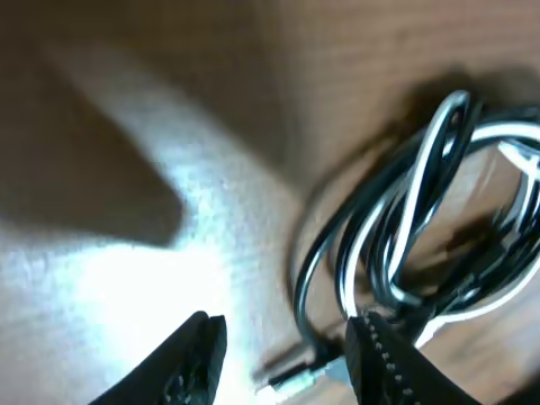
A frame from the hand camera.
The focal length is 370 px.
1. In terms of distance from the camera, does point (448, 174) exceed point (367, 42)? (Y/N)
Y.
2. Please determine how far apart point (277, 149) and point (62, 215) are. (Unit: centimeters) Tell me briefly.
Estimated: 5.7 centimetres.
3. Point (367, 42) and point (210, 181): distance, in centimeters? Tell me briefly.
Around 5.8 centimetres.
4. Looking at this photo, what's the depth of point (277, 149), in centimeters? Tell me briefly.
10.5 centimetres or so.
